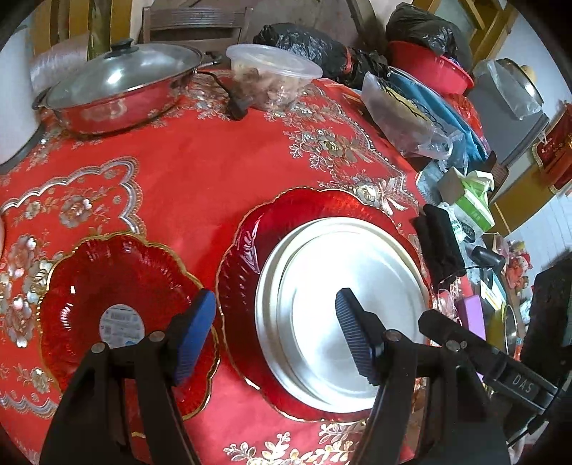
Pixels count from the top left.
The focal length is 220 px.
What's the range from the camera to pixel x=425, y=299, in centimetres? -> 15.5 centimetres
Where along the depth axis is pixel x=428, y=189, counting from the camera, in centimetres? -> 39.1 centimetres
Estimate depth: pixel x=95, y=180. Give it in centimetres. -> 19.1 centimetres
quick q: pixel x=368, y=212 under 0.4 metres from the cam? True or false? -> True
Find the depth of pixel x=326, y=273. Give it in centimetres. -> 15.3 centimetres
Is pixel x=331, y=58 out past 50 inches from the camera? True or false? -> False
